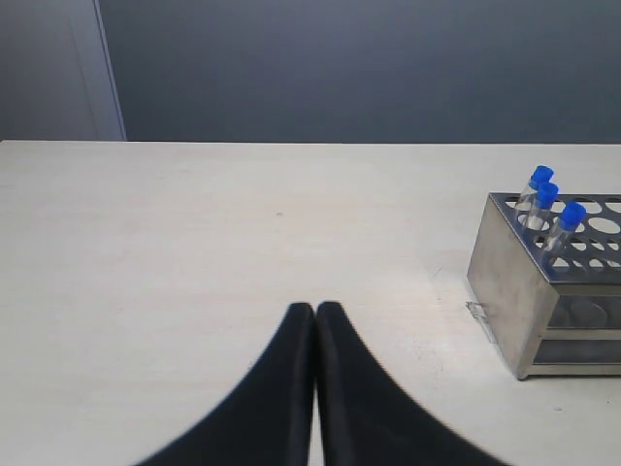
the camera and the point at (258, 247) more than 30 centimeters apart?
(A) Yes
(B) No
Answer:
(A)
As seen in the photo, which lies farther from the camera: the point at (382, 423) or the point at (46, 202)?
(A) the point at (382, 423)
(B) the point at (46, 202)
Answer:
(B)
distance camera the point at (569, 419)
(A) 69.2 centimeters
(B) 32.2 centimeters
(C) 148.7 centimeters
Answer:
(B)
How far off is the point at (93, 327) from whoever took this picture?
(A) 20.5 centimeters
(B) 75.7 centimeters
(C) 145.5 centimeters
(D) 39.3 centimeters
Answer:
(D)
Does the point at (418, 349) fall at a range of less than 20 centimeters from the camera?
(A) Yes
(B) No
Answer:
(B)
